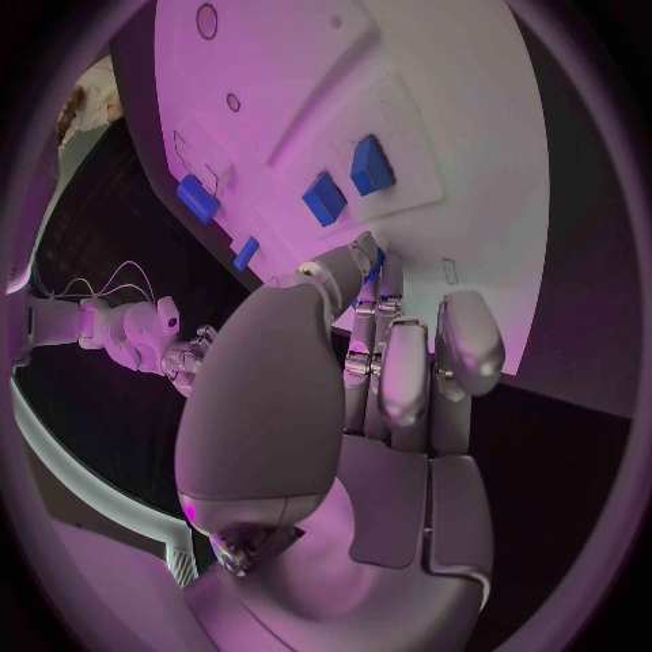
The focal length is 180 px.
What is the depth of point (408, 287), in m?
0.14
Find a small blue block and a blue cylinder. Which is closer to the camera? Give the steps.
Small blue block: pixel (322, 197), depth ≈ 9.6 cm
Blue cylinder: pixel (190, 190), depth ≈ 18.0 cm
Comparison: 9.6 < 18.0
Answer: small blue block
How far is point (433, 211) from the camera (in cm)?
8.5
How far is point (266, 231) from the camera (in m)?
0.20
